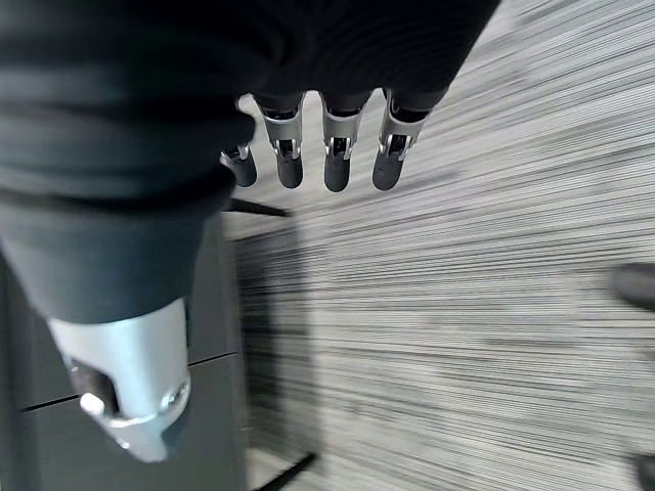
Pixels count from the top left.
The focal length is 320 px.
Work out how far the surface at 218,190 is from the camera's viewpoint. 68 mm
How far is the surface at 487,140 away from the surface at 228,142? 655 mm
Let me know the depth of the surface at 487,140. 592 mm
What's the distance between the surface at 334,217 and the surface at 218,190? 740 mm
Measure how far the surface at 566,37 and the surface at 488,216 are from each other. 305 mm
